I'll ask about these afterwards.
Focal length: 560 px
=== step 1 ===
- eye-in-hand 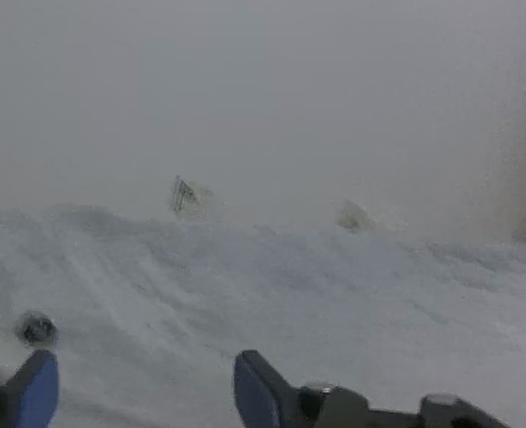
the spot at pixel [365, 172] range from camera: 1.55 m
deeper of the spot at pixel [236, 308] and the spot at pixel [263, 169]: The spot at pixel [263, 169]
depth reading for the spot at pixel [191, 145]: 1.31 m
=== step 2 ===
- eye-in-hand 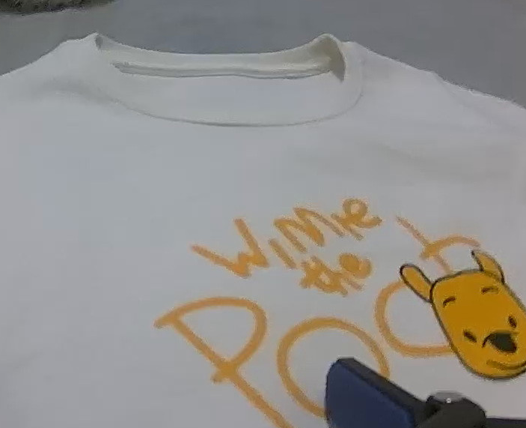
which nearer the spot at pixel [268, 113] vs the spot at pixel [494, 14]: The spot at pixel [268, 113]
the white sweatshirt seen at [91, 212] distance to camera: 0.19 m
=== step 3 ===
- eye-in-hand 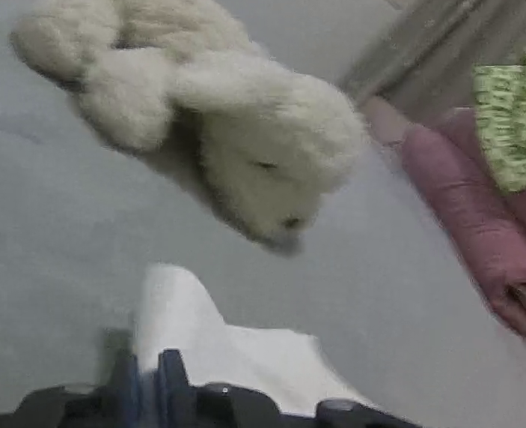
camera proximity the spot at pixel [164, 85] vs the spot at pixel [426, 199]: The spot at pixel [164, 85]
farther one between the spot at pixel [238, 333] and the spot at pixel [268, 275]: The spot at pixel [268, 275]
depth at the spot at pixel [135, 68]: 0.35 m
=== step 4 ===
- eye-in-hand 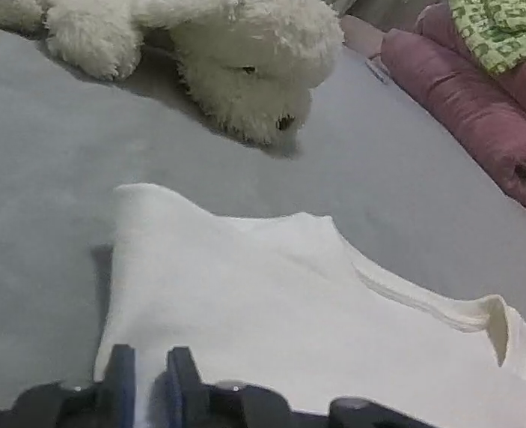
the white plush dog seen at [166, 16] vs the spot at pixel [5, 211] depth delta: 0.15 m
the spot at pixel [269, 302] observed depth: 0.20 m
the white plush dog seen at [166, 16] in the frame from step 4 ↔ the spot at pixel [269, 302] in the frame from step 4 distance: 0.21 m
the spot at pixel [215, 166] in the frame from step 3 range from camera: 0.38 m
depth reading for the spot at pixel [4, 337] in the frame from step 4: 0.14 m
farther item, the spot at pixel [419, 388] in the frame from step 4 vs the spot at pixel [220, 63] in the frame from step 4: The spot at pixel [220, 63] in the frame from step 4
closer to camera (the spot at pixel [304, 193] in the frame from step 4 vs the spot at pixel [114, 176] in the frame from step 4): The spot at pixel [114, 176] in the frame from step 4
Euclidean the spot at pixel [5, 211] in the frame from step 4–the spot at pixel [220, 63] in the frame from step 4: 0.21 m
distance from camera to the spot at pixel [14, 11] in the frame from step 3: 0.40 m
